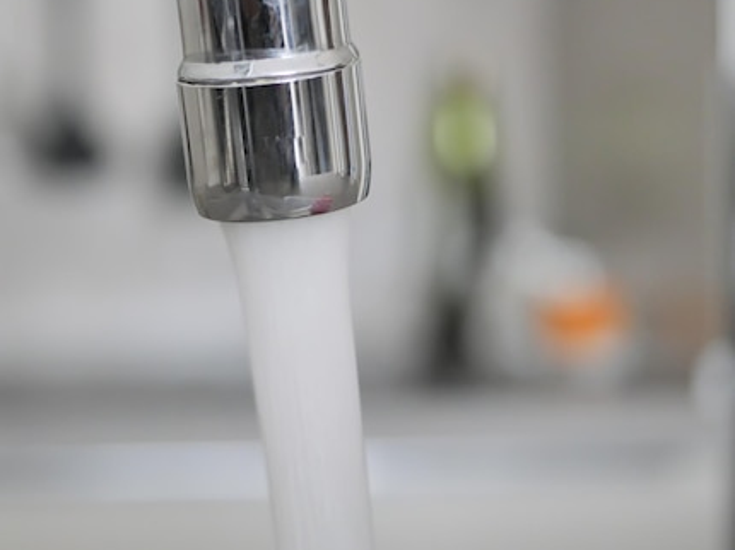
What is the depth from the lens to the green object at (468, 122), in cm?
162.7
